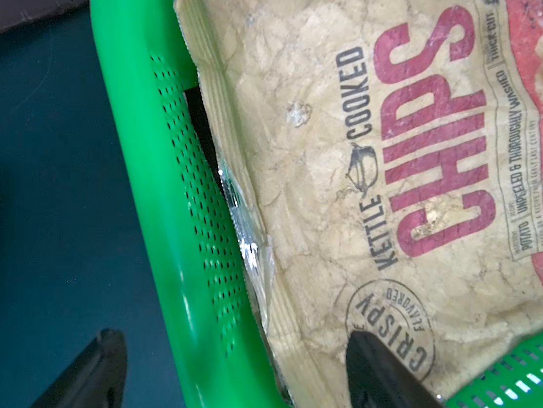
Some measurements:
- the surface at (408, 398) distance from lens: 0.076 metres
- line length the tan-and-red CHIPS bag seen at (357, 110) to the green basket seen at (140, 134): 0.096 metres
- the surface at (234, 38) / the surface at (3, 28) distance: 0.160 metres
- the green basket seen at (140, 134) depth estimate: 0.119 metres
